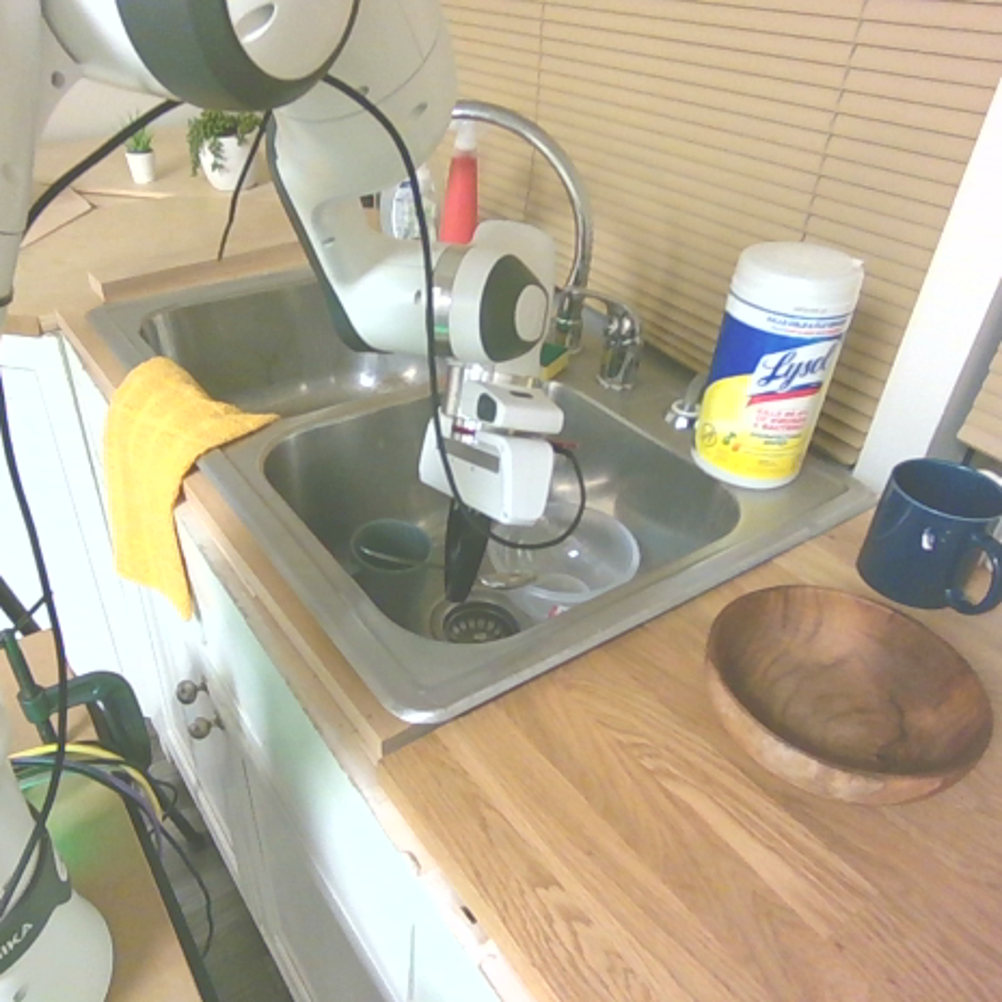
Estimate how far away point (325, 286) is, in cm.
68.7
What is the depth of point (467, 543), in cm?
80.2
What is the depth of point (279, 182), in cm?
57.6
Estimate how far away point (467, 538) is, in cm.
80.0
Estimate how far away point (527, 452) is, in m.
0.716
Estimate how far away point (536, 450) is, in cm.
72.0
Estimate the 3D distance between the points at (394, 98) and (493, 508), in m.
0.367
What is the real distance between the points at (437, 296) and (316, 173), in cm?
16.6
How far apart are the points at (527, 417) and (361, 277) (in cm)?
18.0
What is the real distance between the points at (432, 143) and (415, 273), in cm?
17.8
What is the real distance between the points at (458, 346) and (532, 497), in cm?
14.4
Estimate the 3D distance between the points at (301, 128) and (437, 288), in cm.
20.7
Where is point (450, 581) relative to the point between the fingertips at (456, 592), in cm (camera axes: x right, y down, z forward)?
-0.7, -1.1, -0.9
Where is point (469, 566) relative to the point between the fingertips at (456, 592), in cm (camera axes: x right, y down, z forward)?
1.1, -2.7, -1.9
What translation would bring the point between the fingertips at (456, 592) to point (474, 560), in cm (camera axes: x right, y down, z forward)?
1.5, -3.3, -2.0
